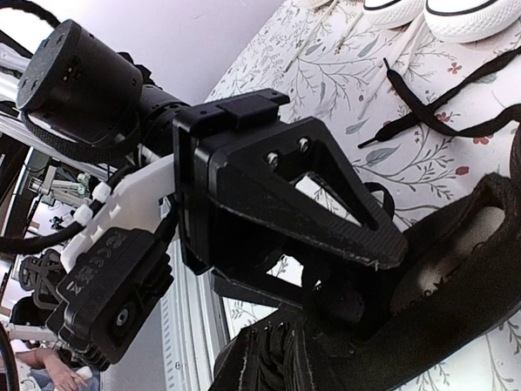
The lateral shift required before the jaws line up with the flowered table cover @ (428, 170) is 11 centimetres to the right.
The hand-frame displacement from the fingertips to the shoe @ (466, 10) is 14 centimetres to the right, 13 centimetres up and 13 centimetres forward.
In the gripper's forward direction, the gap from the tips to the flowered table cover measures 11 centimetres.
